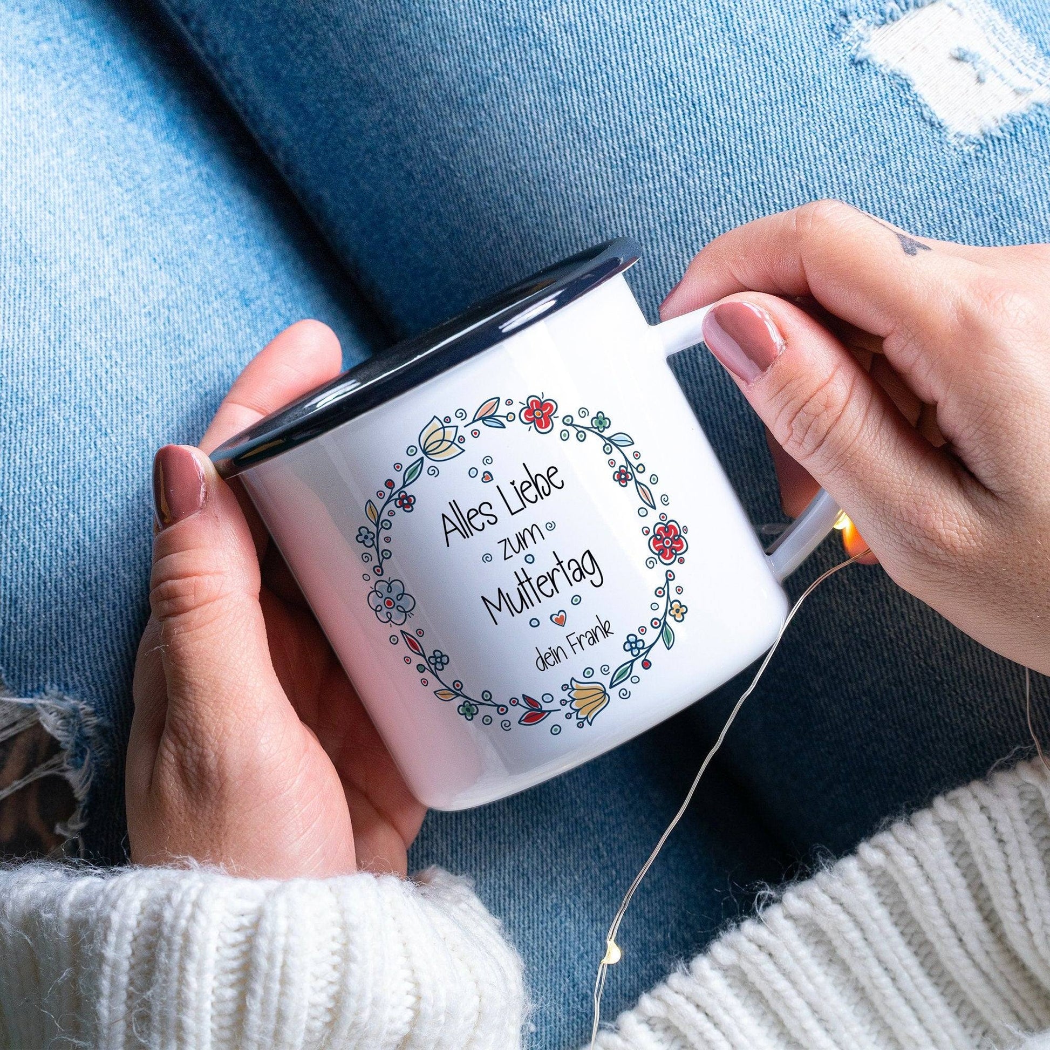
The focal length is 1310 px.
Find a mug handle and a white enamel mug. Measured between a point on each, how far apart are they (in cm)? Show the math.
Mug handle: at (818, 506), depth ≈ 26.3 cm
White enamel mug: at (520, 533), depth ≈ 22.8 cm
Gap across the image ≈ 6.0 cm
Depth gap = 26.3 - 22.8 = 3.5 cm
Straight-line distance = √(gap across the image² + depth gap²) = √(6.0² + 3.5²) = 6.9 cm
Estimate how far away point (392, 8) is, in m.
0.30
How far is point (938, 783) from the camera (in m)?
0.30
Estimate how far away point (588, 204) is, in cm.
30.0
